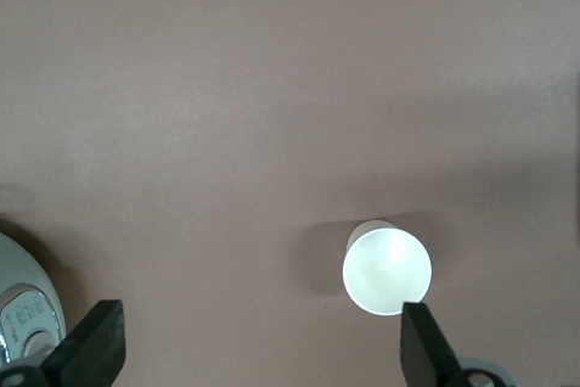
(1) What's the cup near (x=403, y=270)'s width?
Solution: 7.9 cm, roughly.
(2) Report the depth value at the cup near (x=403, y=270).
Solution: Roughly 44.1 cm from the viewpoint.
